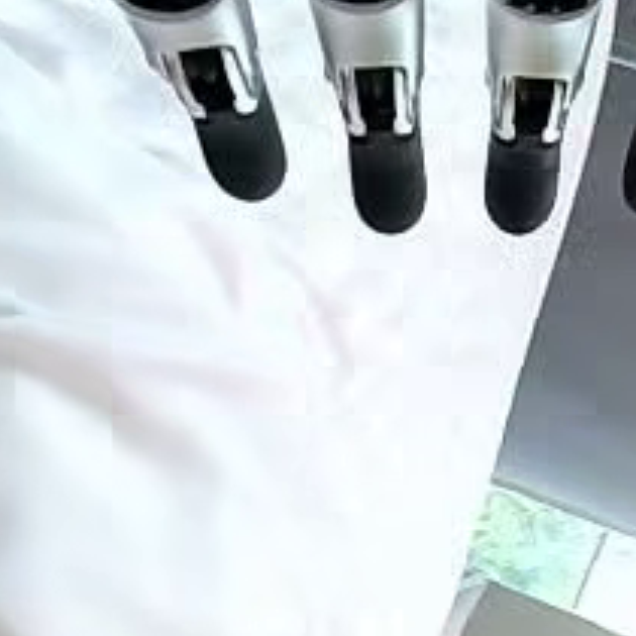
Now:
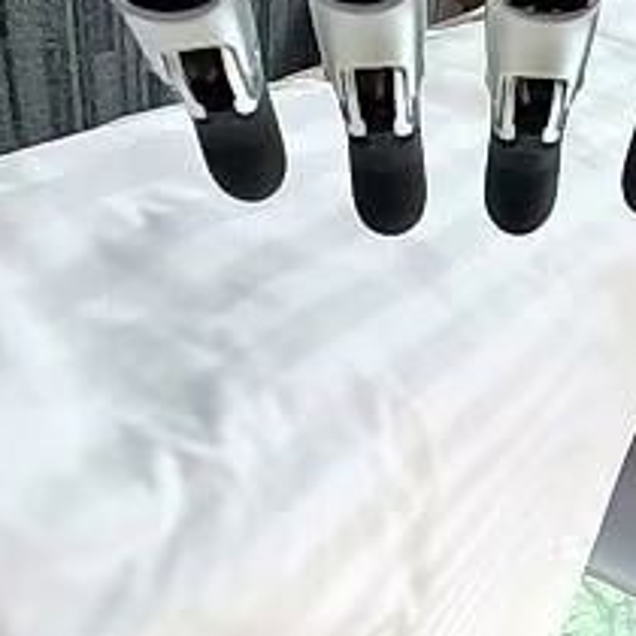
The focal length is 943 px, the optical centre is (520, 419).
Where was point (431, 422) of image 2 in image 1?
[265, 324]
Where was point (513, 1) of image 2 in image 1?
on the gripper
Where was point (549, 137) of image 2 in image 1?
on the gripper
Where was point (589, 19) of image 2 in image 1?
on the gripper
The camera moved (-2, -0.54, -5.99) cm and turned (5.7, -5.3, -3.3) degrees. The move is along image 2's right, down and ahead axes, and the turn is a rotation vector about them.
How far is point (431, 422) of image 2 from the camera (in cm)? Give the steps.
In image 1: (265, 324)
Lens distortion: small
Corrected for the turn = (265, 324) rotated by (-5.7, 5.3, 3.3) degrees = (361, 407)
Parallax in x = 361 - 431 = -70 px
Pixels from centre = 361 - 520 = -159 px
Depth = (focal length * move right - pixels from centre * move ahead) / parallax = (943 * (-2) - (-159) * (-5.99)) / (-70) = (-1886 - 952.41) / (-70) = -2838.41 / (-70) = 40.5 cm
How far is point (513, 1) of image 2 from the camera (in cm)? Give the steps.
In image 1: it moves with the camera, so can't triangulate
Depth ≈ 13.7 cm
